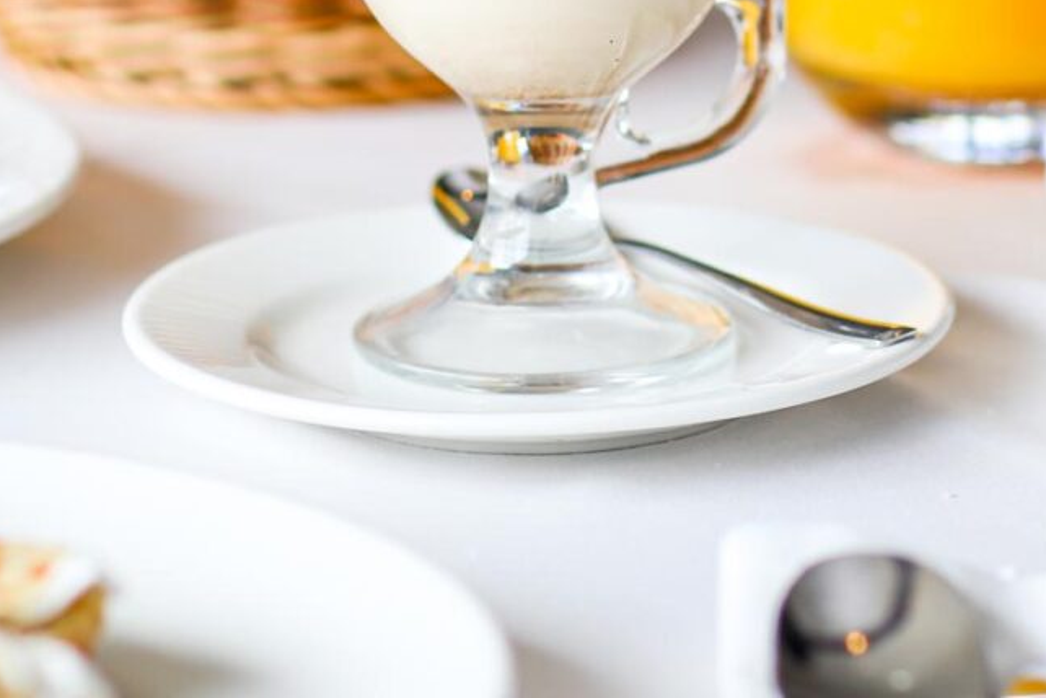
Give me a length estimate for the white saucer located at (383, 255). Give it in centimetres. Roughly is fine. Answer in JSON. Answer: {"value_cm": 14}
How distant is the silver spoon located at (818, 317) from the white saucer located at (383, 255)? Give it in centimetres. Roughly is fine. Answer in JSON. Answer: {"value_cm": 9}
